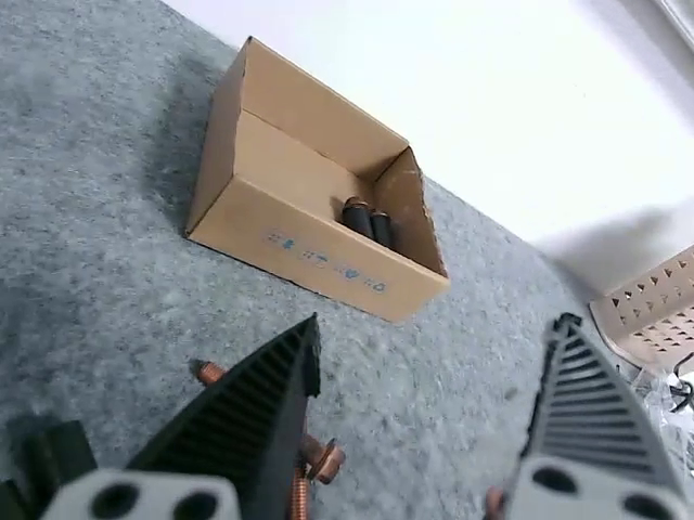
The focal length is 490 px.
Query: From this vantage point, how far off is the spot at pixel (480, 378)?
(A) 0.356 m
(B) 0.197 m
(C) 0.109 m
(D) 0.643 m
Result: A
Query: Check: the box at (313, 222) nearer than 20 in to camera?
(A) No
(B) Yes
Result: B
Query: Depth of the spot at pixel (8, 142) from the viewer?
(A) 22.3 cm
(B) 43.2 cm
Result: A
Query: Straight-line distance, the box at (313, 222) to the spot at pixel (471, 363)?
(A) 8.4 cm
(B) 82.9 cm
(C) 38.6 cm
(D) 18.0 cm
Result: D
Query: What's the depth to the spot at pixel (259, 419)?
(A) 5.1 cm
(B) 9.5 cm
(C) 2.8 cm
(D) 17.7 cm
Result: B
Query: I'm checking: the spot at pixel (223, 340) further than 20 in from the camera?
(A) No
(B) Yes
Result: A
